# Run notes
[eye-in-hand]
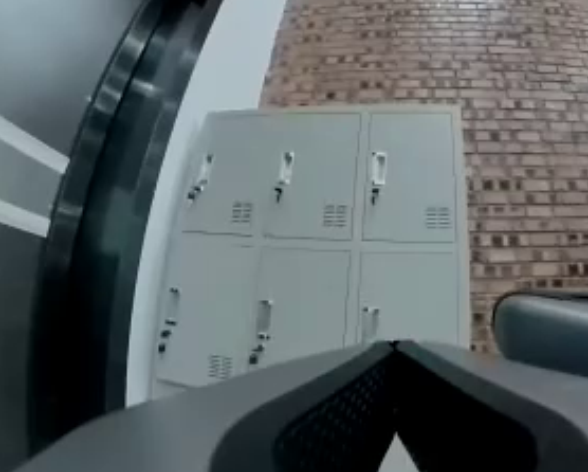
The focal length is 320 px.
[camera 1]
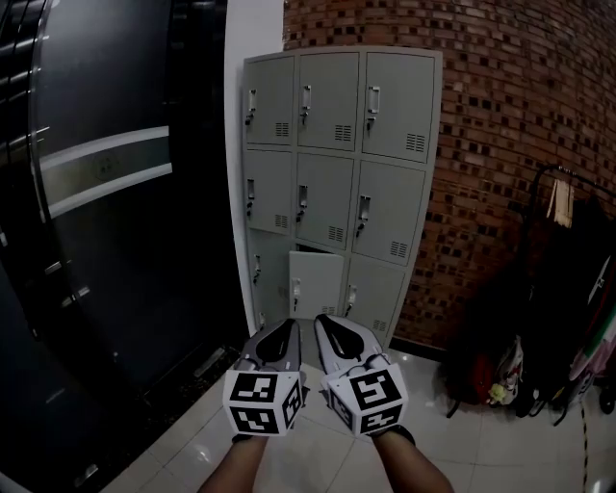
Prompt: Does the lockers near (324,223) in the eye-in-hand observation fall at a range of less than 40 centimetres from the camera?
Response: No

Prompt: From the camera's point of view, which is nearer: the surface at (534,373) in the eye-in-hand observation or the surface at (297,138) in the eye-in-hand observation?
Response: The surface at (534,373) in the eye-in-hand observation

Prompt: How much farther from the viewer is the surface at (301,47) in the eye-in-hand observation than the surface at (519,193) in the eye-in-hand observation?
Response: 56 centimetres

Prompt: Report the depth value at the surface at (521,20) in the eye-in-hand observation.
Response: 126 centimetres

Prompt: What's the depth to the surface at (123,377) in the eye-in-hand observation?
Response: 88 centimetres

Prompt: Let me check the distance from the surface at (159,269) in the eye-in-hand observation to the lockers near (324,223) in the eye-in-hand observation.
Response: 56 centimetres

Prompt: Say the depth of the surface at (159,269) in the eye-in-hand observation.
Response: 105 centimetres

